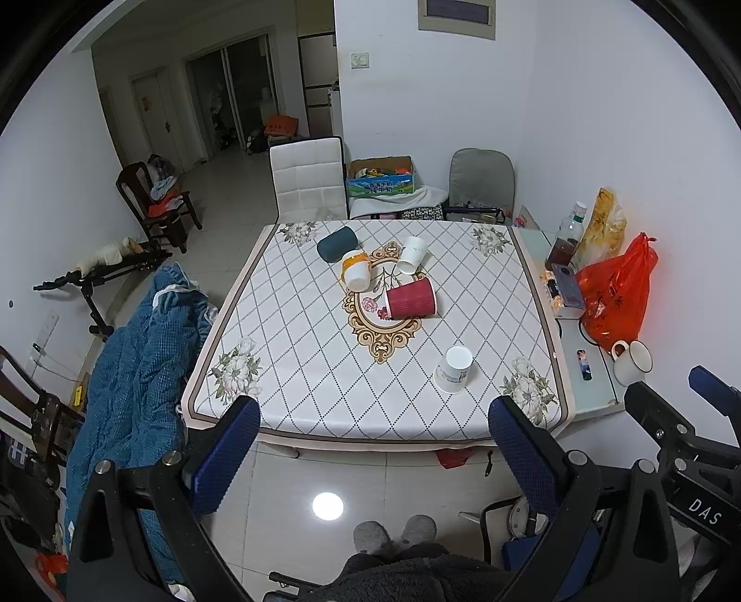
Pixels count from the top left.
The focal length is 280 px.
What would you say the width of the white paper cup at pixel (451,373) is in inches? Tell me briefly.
Around 2.3 inches, I'd say.

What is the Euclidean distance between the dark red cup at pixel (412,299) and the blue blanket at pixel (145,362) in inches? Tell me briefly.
Looks like 42.7 inches.

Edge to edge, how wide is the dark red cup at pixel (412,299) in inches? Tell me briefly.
Maybe 4.2 inches.

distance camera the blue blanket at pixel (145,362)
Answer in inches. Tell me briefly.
About 34.8 inches.

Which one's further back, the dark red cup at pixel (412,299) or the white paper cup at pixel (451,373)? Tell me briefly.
the dark red cup

